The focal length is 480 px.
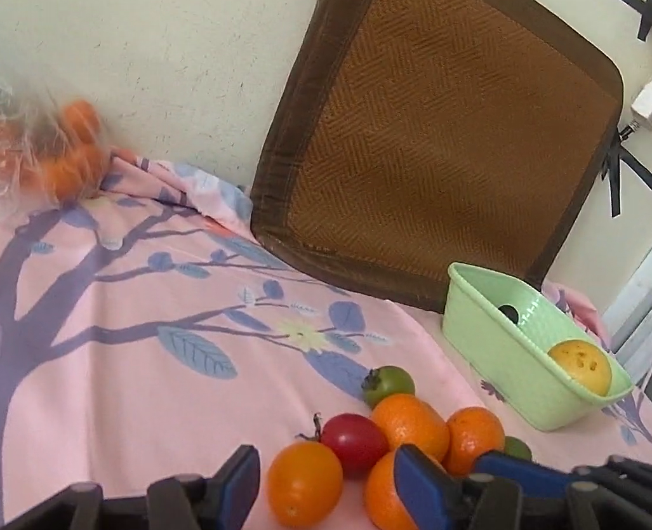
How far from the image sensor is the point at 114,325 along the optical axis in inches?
8.42

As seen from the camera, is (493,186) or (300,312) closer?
(300,312)

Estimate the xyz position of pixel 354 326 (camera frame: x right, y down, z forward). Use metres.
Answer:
(0.020, 0.043, 0.329)

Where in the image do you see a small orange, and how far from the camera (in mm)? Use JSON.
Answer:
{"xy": [305, 484], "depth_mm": 154}

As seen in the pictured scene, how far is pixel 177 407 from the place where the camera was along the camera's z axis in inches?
7.43

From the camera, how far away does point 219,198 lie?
15.29 inches

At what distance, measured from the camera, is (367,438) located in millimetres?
192

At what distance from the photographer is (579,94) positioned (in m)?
0.452

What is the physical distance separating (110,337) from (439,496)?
0.551 feet

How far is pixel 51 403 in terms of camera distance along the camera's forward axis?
15.5 centimetres

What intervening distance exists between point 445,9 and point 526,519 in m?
0.411

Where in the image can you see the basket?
(488, 297)

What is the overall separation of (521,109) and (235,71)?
11.25 inches

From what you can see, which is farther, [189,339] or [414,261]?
[414,261]

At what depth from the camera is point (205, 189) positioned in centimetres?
38.6

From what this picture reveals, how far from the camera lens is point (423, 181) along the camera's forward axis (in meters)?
0.462

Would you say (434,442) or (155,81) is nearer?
(434,442)

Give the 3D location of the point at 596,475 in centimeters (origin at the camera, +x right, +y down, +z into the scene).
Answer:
(11.9, 8.7, 16.6)

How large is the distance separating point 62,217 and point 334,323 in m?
0.199
